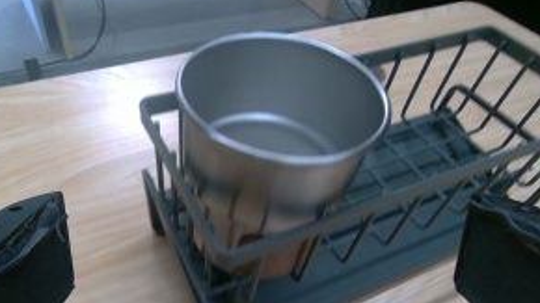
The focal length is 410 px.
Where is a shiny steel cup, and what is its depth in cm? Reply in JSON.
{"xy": [285, 114], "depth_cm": 19.4}
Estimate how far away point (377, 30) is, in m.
0.451
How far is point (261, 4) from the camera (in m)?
1.914
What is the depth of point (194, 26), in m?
1.742
